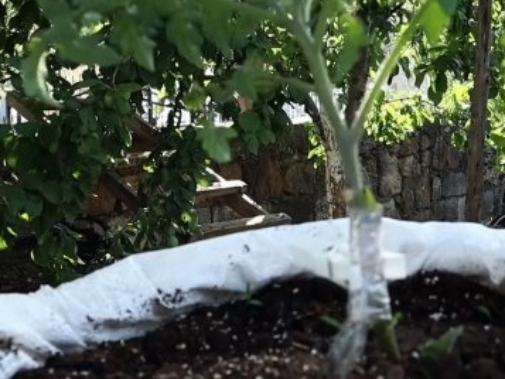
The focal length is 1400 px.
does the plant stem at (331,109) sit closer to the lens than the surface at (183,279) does yes
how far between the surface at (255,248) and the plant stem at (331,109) approx. 24.2 cm
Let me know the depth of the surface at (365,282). approx. 100.3 cm
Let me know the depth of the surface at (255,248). approx. 120.2 cm
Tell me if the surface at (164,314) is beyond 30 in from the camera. yes
